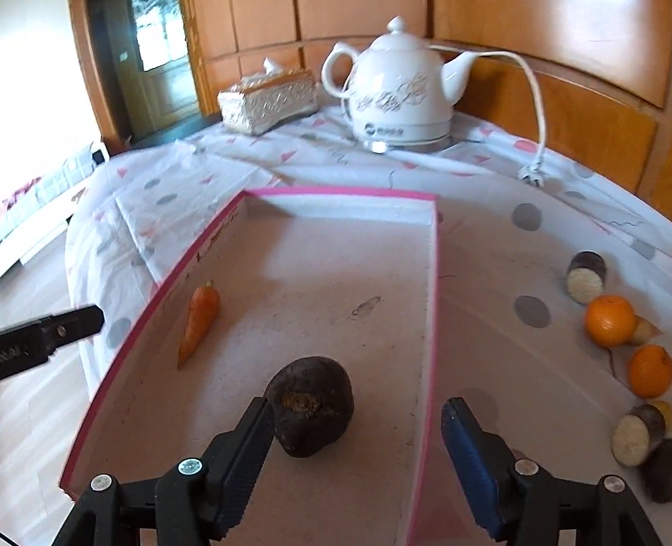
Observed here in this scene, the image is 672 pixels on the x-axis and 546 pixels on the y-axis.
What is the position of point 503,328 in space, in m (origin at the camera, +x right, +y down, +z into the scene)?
(0.111, 0.035, 0.194)

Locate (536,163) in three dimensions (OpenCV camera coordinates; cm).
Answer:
(22.2, -13.2, 30.4)

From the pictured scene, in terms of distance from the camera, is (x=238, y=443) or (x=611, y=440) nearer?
(x=238, y=443)

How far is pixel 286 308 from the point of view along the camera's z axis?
22.2 cm

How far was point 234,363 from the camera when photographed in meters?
0.193

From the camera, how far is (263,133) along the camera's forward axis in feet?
1.859

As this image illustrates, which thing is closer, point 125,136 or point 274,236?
point 274,236

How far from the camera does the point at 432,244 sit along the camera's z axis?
0.797 ft

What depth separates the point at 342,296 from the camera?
0.226 metres

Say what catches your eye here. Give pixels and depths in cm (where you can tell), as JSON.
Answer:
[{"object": "pink-edged tray", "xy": [429, 285]}, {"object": "dark round fruit", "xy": [310, 405], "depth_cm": 13.9}, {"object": "carrot", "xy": [199, 320], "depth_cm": 20.6}]

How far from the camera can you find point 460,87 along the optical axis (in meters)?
0.363

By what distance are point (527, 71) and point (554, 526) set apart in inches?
16.72

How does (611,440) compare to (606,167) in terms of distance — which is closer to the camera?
(611,440)

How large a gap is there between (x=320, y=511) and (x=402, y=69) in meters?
0.447

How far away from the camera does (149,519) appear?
0.052 meters

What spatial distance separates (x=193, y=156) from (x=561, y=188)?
0.587m

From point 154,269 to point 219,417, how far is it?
0.184m

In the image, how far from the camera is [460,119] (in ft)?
1.471
